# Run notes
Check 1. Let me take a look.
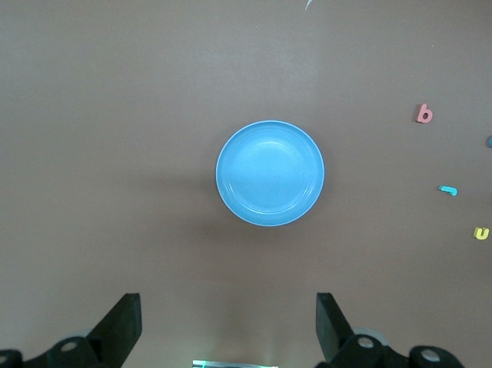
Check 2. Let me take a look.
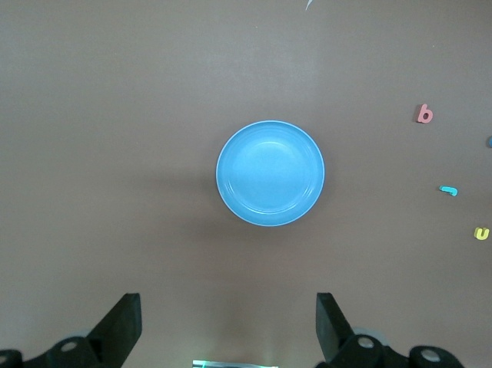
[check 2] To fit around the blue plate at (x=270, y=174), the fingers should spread 19.8 cm.
